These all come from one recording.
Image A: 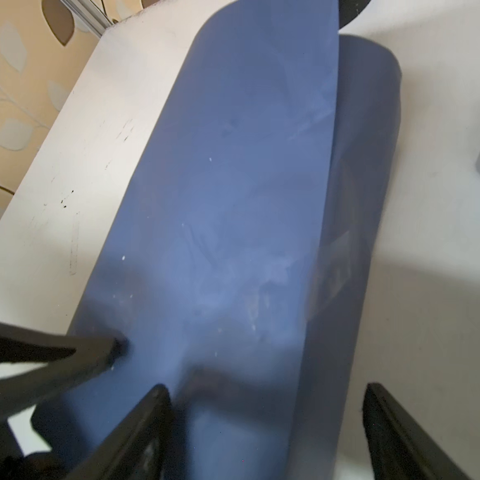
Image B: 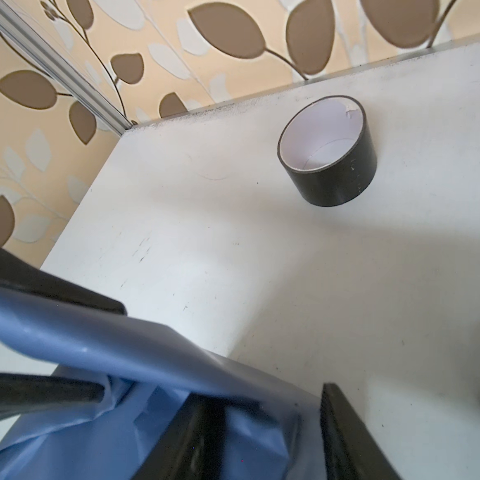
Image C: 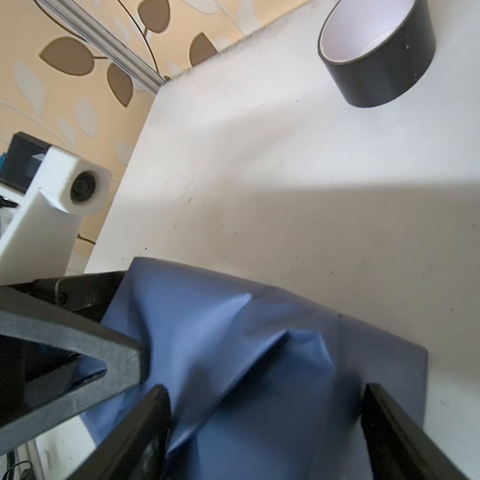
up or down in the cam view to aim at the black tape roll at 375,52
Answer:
up
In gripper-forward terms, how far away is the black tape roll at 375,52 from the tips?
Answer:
roughly 176 millimeters
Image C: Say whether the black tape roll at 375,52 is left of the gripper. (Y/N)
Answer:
N
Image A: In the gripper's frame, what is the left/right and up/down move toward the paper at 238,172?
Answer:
left by 10 millimeters, up by 59 millimeters
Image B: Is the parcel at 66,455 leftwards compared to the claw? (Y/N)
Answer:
Y
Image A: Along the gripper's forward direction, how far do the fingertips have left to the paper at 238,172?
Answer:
roughly 56 millimeters
